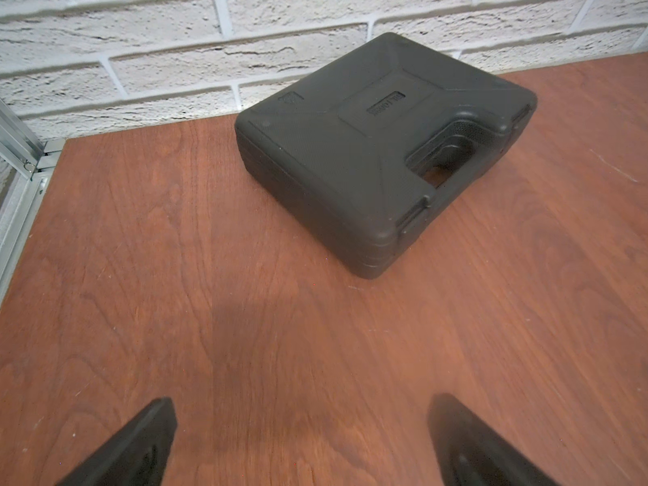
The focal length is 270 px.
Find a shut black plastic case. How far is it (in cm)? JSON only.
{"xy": [380, 156], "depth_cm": 22.2}
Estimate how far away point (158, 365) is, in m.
0.214
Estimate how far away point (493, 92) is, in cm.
25.7
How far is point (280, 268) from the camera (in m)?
0.250
